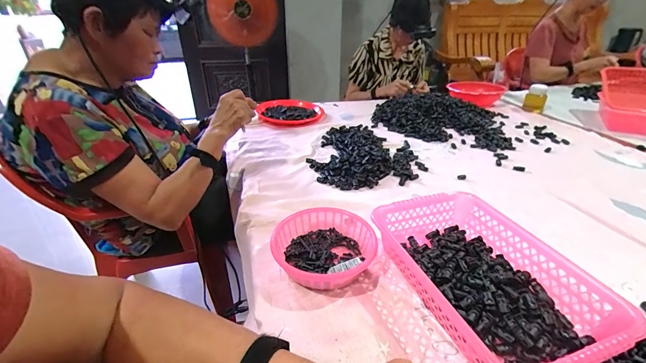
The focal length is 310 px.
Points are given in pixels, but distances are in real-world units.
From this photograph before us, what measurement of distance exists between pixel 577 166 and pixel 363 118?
2.194 ft

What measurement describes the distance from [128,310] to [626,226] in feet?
2.810

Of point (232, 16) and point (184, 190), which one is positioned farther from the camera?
point (232, 16)

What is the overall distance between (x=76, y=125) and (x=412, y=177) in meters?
0.712

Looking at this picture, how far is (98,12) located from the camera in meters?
0.564

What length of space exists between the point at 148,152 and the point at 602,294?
2.683ft

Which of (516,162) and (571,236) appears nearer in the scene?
(571,236)

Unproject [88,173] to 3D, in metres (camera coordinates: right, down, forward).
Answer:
(-0.437, -0.016, 0.568)

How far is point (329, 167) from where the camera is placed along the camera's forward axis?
0.803 m

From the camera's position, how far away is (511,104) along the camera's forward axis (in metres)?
1.395

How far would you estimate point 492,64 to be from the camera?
2.385m

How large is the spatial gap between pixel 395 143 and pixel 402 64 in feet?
2.687

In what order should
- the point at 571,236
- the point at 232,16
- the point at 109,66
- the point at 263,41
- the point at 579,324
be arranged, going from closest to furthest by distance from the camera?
the point at 579,324 < the point at 571,236 < the point at 109,66 < the point at 232,16 < the point at 263,41

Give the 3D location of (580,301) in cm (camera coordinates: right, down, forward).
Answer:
(34.2, 15.9, 40.6)

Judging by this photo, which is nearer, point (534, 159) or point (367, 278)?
point (367, 278)

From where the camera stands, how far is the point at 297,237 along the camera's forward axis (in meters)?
0.561

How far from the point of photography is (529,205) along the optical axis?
2.212 ft

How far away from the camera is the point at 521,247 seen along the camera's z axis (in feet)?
1.576

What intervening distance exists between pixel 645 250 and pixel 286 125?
37.54 inches

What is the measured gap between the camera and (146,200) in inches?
23.42

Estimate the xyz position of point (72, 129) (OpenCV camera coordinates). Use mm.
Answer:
(-443, -92, 539)

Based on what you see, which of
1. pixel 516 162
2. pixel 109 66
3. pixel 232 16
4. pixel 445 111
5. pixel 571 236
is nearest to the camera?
pixel 571 236

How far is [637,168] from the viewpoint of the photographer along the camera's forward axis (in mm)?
829
